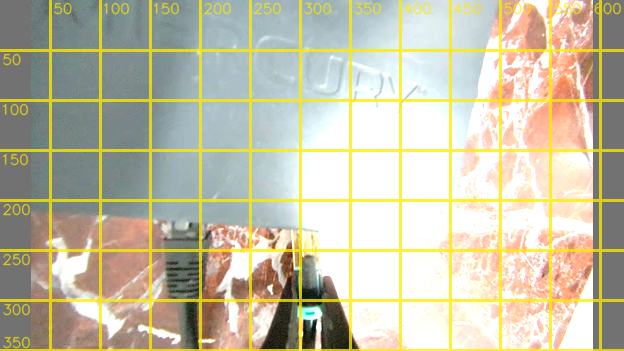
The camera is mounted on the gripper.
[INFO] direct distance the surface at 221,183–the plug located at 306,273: 4.9 cm
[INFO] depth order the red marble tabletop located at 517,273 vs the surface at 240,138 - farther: the red marble tabletop located at 517,273
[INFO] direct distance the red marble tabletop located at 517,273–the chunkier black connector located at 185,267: 20.7 cm
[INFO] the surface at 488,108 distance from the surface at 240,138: 13.9 cm
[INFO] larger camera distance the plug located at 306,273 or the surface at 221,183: the plug located at 306,273
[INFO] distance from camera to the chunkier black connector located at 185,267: 6.8 cm
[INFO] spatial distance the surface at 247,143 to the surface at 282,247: 5.2 cm
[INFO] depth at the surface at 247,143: 6.3 cm
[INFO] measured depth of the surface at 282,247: 9.4 cm
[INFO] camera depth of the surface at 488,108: 11.5 cm
